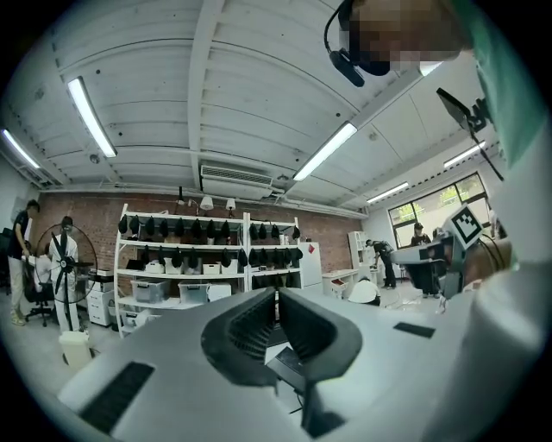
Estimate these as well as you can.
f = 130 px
Which one is farther, camera-wise: the spot at <365, 215> or the spot at <299, 138>? Tell me briefly.
the spot at <365, 215>
Where along the depth axis is the spot at <290, 179>, counting from the camera? Tell me briefly.
9.9 ft or so.
Could you estimate how far the spot at <393, 184> is from the camera? Tell me briefly.
About 9.9 ft.
